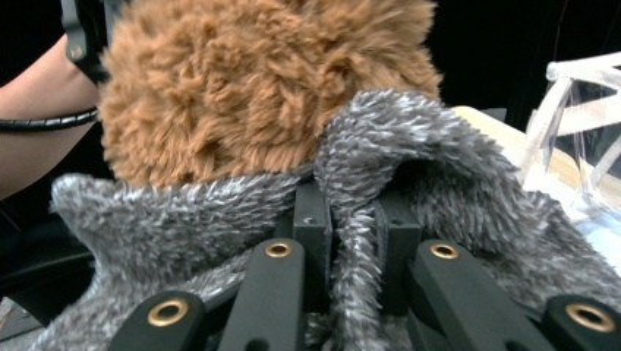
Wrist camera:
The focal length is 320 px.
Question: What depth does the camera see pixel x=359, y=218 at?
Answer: I'd estimate 82 millimetres.

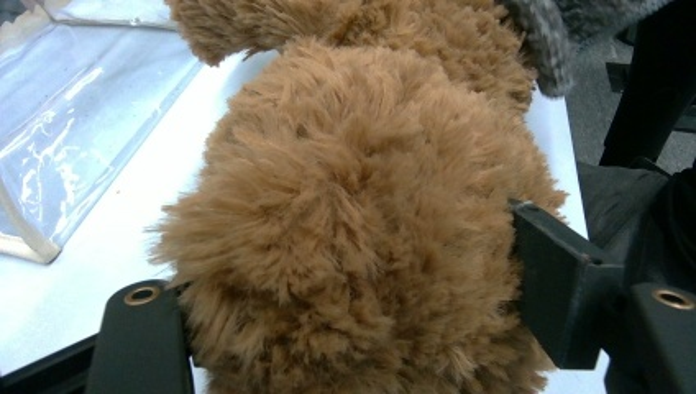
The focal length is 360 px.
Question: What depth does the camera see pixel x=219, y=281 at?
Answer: I'd estimate 64 millimetres.

